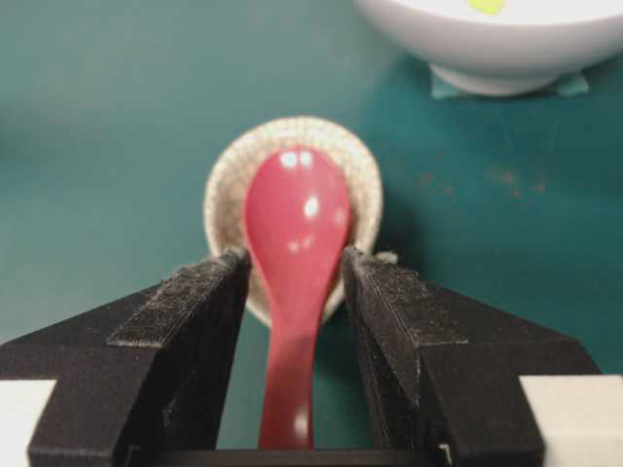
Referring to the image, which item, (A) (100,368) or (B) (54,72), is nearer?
(A) (100,368)

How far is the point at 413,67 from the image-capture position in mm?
295

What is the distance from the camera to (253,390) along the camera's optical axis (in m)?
0.21

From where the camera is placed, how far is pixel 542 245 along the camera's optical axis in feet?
0.76

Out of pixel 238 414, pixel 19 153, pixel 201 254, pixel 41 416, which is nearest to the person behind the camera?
pixel 41 416

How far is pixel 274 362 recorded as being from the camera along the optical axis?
0.17 m

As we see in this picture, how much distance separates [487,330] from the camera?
99 mm

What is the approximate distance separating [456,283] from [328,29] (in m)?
0.16

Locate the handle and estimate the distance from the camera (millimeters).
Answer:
[289,375], 163 millimeters

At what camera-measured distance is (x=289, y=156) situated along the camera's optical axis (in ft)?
0.77

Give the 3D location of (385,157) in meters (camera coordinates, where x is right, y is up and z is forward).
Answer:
(0.033, 0.036, 0.264)

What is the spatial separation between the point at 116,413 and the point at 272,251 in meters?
0.14

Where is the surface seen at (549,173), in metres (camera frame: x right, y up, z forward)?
(0.096, 0.027, 0.250)

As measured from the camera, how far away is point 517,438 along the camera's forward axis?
0.241 feet

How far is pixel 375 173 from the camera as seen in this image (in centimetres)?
21.9

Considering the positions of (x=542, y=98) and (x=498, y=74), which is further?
(x=542, y=98)

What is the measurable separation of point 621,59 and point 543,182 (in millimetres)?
84
